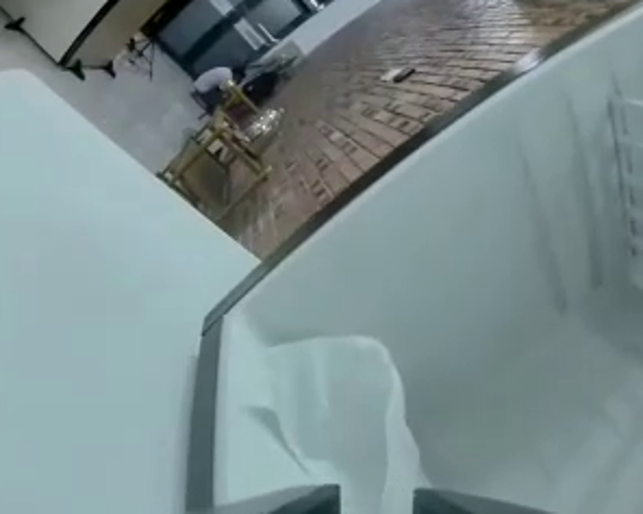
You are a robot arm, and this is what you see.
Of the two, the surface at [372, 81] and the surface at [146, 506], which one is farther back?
The surface at [372, 81].
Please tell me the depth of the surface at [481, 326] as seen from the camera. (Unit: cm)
20.0cm.
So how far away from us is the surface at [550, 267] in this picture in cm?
18.9cm.
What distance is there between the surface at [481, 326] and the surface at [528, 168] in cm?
10.6cm.
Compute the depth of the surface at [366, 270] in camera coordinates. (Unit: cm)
17.5cm.
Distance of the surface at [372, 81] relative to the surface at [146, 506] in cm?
191.3cm.
